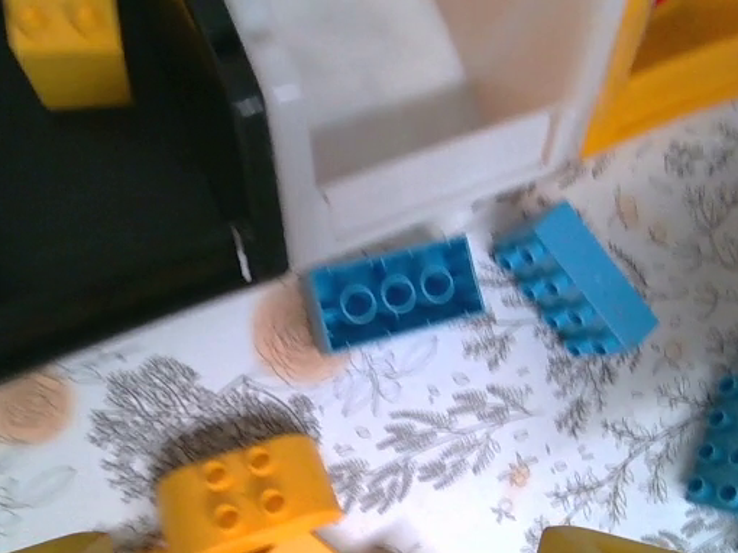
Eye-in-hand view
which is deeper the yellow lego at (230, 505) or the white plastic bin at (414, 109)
My answer is the white plastic bin.
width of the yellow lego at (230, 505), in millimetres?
About 35mm across.
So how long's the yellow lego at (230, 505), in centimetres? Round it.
Probably 6cm.
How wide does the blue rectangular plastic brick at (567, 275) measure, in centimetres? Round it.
Something like 4cm.
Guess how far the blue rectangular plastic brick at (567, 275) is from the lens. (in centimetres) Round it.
22cm.
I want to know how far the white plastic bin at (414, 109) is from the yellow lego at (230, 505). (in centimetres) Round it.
~17cm
